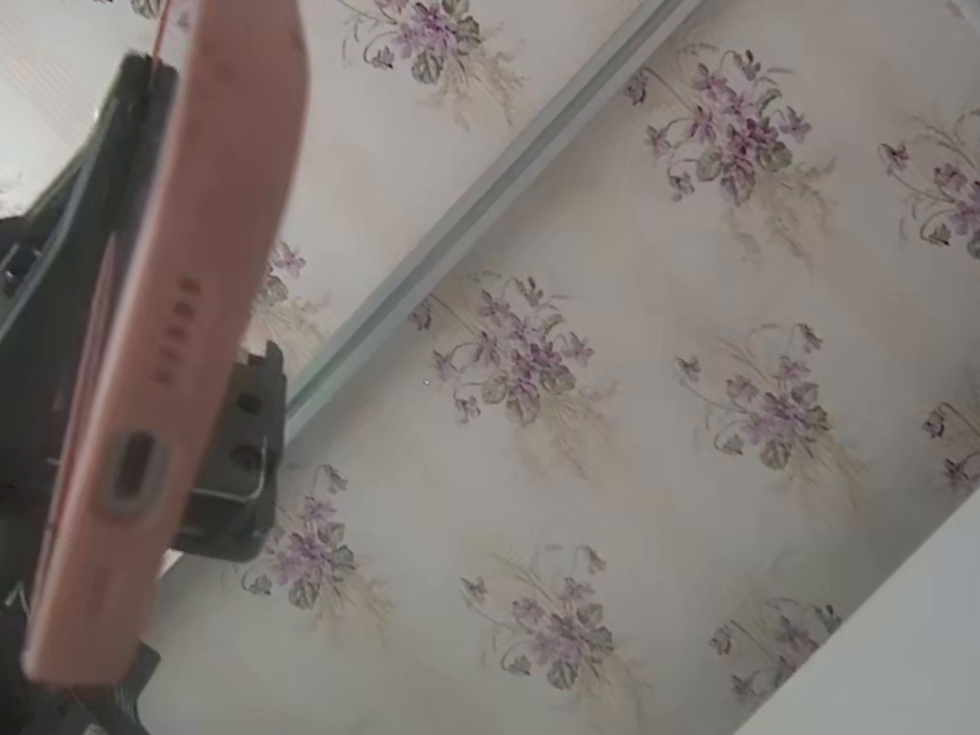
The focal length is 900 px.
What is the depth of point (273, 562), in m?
0.710
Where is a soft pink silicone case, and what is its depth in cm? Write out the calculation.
Pixel: (101, 543)
Edges: (132, 246), (264, 276)
Span in the image = √((264 - 132)² + (276 - 246)²) = 135 px
True span ≈ 1.2 cm
Distance = focal length × true span / span in the image = 900 × 1.2 / 135 = 8.0 cm
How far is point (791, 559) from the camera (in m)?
0.714
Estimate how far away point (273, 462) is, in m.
0.241
